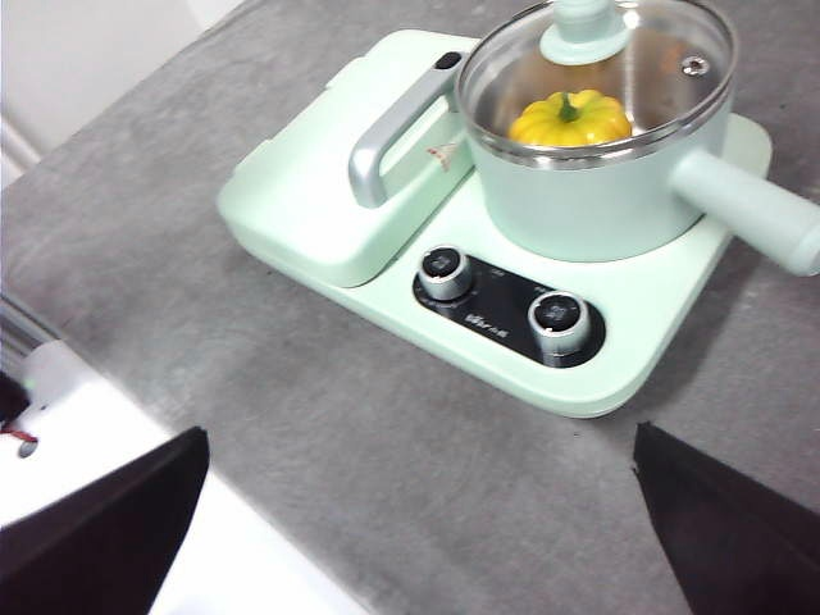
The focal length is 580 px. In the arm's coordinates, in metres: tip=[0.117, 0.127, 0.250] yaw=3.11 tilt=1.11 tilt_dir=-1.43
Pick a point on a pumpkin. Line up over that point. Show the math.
Pumpkin: at (570, 119)
Spot straight below the gripper: below the image
Offset right in the image ≈ 0.059 m
Offset up in the image ≈ 0.274 m
Image right, in the arm's axes = (cos(yaw), sin(yaw)) = (cos(3.11), sin(3.11)) = (-1.000, 0.032)
Image up, in the arm's axes = (-sin(yaw), cos(yaw)) = (-0.032, -1.000)
Move = offset right * image right + offset up * image up = 0.059 * (-1.000, 0.032) + 0.274 * (-0.032, -1.000) = (-0.068, -0.272) m
Goal = tip + move = (0.117, 0.127) + (-0.068, -0.272) = (0.049, -0.145) m
Length of the move = sqrt((-0.068)^2 + (-0.272)^2) = 0.280 m
Lined up to begin with (within 0.02 m)? 0.280 >= 0.02, so no
